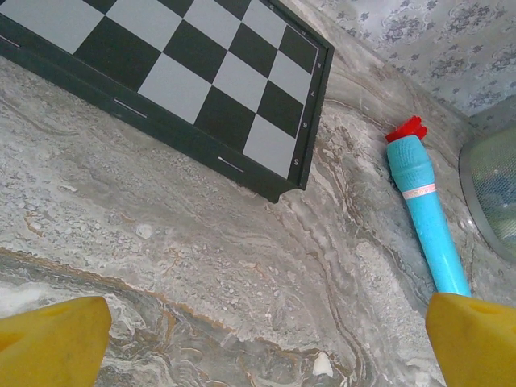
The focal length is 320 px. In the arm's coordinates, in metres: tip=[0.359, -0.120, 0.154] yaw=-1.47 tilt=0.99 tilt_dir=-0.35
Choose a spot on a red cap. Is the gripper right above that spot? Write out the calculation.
Red cap: at (413, 128)
Spot straight below the gripper: (147, 320)
Error right in the picture: about 0.298 m
Error up in the picture: about 0.235 m
Picture right, in the arm's axes = (cos(yaw), sin(yaw)) = (cos(-1.47), sin(-1.47)) = (0.101, -0.995)
Picture up, in the arm's axes = (-sin(yaw), cos(yaw)) = (0.995, 0.101)
Move = error right * picture right + error up * picture up = 0.298 * (0.101, -0.995) + 0.235 * (0.995, 0.101) = (0.264, -0.273) m
Goal = tip + move = (0.359, -0.120) + (0.264, -0.273) = (0.623, -0.393) m
Distance to move = sqrt(0.264^2 + (-0.273)^2) = 0.380 m
Lined up (within 0.02 m)? 0.380 >= 0.02, so no
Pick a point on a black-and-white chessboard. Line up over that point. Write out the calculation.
Black-and-white chessboard: at (235, 68)
Spot straight below the gripper: (147, 320)
Error right in the picture: about 0.031 m
Error up in the picture: about 0.185 m
Picture right, in the arm's axes = (cos(yaw), sin(yaw)) = (cos(-1.47), sin(-1.47)) = (0.101, -0.995)
Picture up, in the arm's axes = (-sin(yaw), cos(yaw)) = (0.995, 0.101)
Move = error right * picture right + error up * picture up = 0.031 * (0.101, -0.995) + 0.185 * (0.995, 0.101) = (0.187, -0.012) m
Goal = tip + move = (0.359, -0.120) + (0.187, -0.012) = (0.546, -0.132) m
Distance to move = sqrt(0.187^2 + (-0.012)^2) = 0.187 m
Lined up already (within 0.02 m)? 0.187 >= 0.02, so no
